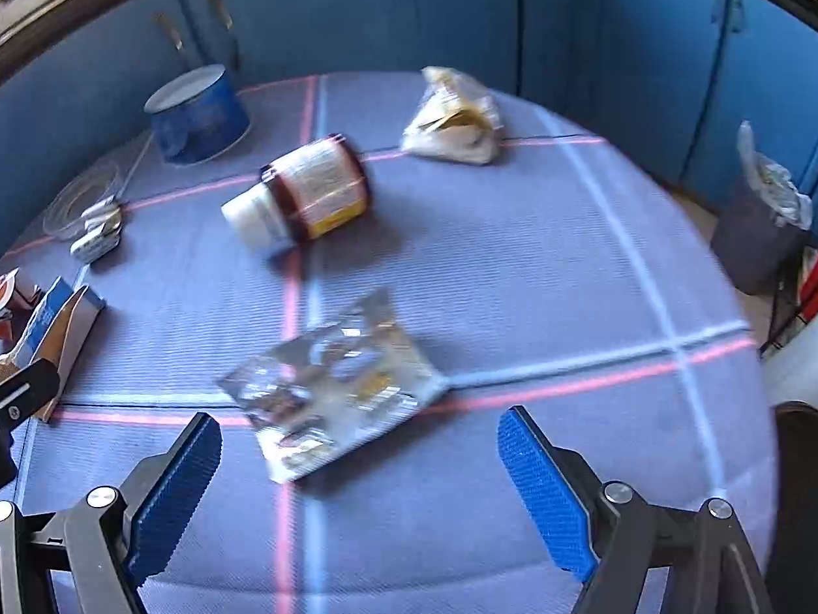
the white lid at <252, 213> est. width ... 0.02 m.
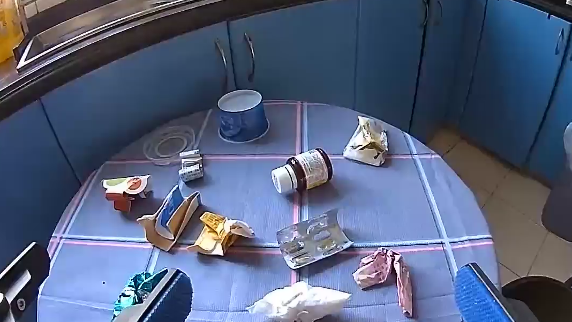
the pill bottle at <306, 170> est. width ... 0.04 m.
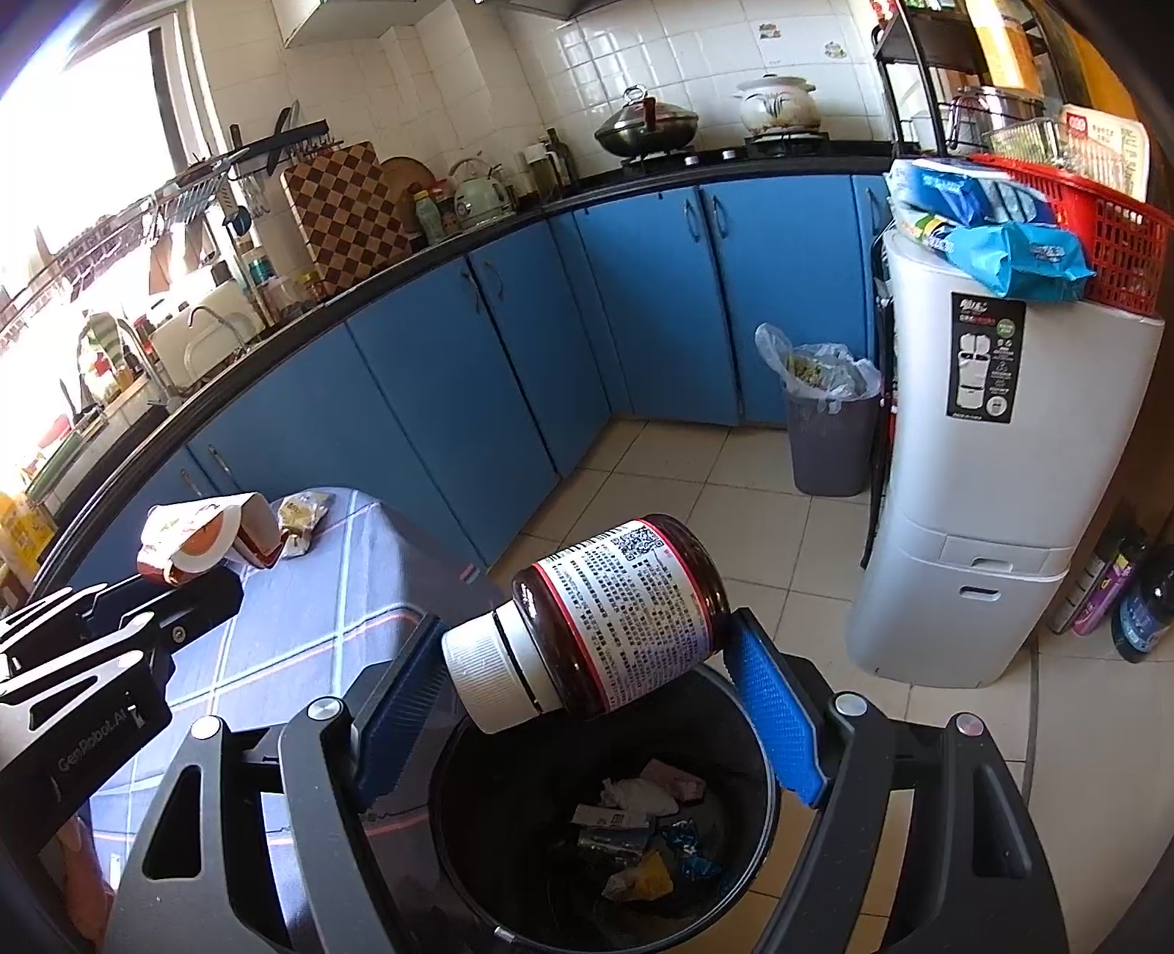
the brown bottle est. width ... 0.04 m.
